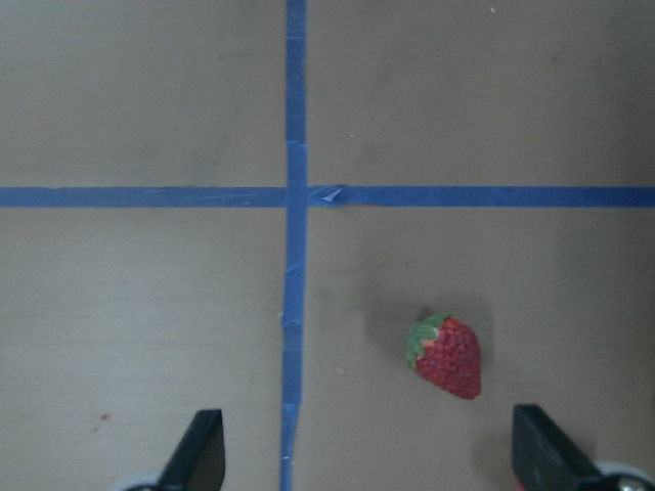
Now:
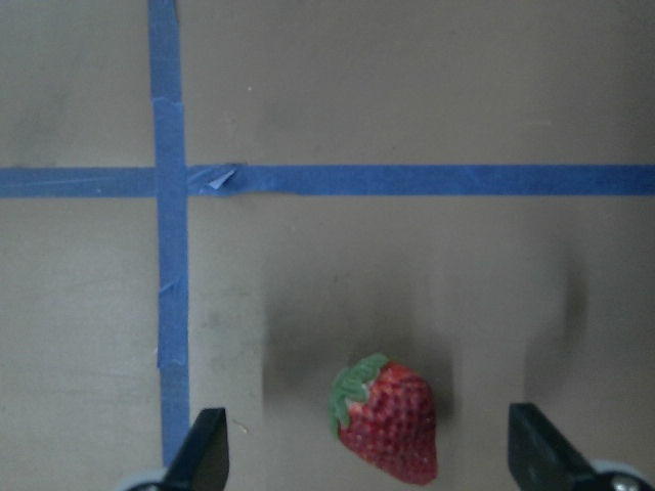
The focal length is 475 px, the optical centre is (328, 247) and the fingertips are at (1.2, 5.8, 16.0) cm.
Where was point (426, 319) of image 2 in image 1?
[470, 290]
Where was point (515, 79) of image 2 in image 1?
[529, 130]
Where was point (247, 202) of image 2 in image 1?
[348, 210]
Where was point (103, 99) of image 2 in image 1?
[253, 141]
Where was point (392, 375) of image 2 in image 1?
[451, 324]
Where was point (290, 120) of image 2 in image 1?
[378, 156]
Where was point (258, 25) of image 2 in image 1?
[359, 94]
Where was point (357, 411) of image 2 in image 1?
[430, 345]
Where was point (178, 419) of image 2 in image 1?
[294, 363]
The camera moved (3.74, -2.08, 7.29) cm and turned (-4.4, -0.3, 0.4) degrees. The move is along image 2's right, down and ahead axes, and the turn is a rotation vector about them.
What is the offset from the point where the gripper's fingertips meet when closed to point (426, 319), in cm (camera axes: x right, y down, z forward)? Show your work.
In image 1: (470, 290)
Lens distortion: small
Corrected for the turn = (470, 290) rotated by (4.4, 0.3, -0.4) degrees = (472, 252)
Shift in y = 252 − 319 = -67 px
Pixels from centre = 252 − 247 = 5 px
Depth = (focal length × move down − pixels from centre × move ahead) / shift = (475 × (-2.08) − 5 × 7.29) / (-67) = (-988 − 36.45) / (-67) = -1024.45 / (-67) = 15.3 cm
Right of the camera = (x − centre x) × depth / focal length = (426 − 328) × 15.3 / 475 = 3.2 cm
Down from the camera = (y − centre y) × depth / focal length = (319 − 247) × 15.3 / 475 = 2.3 cm
From the fingertips = (right, down, depth) − fingertips = (3.2, 2.3, 15.3) − (1.2, 5.8, 16.0) = (2.0, -3.5, -0.7) cm
Between the fingers? no
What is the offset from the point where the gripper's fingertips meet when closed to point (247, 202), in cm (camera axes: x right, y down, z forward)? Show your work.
In image 1: (348, 210)
Lens distortion: small
Corrected for the turn = (348, 210) rotated by (4.4, 0.3, -0.4) degrees = (350, 173)
Shift in x = 350 − 247 = 103 px
Pixels from centre = 350 − 328 = 22 px
Depth = (focal length × move right − pixels from centre × move ahead) / shift = (475 × 3.74 − 22 × 7.29) / 103 = (1776.5 − 160.38) / 103 = 1616.12 / 103 = 15.7 cm
Right of the camera = (x − centre x) × depth / focal length = (247 − 328) × 15.7 / 475 = -2.7 cm
Down from the camera = (y − centre y) × depth / focal length = (202 − 247) × 15.7 / 475 = -1.5 cm
From the fingertips = (right, down, depth) − fingertips = (-2.7, -1.5, 15.7) − (1.2, 5.8, 16.0) = (-3.9, -7.3, -0.3) cm
Between the fingers? no
